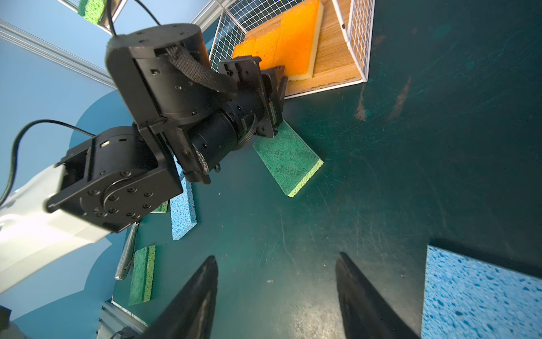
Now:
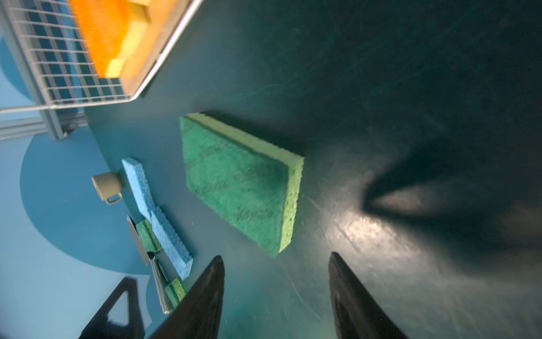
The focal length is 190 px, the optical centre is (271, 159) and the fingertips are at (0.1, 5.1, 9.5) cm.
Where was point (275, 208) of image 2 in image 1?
[303, 171]
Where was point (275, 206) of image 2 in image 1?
[303, 171]
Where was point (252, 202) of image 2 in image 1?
[292, 165]
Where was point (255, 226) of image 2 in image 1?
[285, 177]
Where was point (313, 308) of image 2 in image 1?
[290, 250]
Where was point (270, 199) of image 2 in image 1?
[303, 167]
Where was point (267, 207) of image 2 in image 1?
[299, 170]
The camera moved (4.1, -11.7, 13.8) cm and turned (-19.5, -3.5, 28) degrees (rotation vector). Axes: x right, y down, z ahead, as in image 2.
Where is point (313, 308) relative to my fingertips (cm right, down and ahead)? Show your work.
Match in image 1: (290, 250)
Lens distortion: small
Without the rotation = (290, 250) rotated by (19.5, 3.5, -28) degrees = (322, 162)
Parallax in y = 162 - 308 = -146 px
Pixels from centre = 162 - 159 = 3 px
Depth = (focal length * move down - pixels from centre * move ahead) / parallax = (190 * (-11.7) - 3 * 13.8) / (-146) = (-2223 - 41.4) / (-146) = -2264.4 / (-146) = 15.5 cm
Right of the camera ≈ 3.4 cm
Down from the camera ≈ 11.3 cm
From the fingertips = (right, down, depth) - fingertips = (3.4, 11.3, 15.5) - (0.1, 5.1, 9.5) = (3.3, 6.2, 6.0) cm
Between the fingers? no
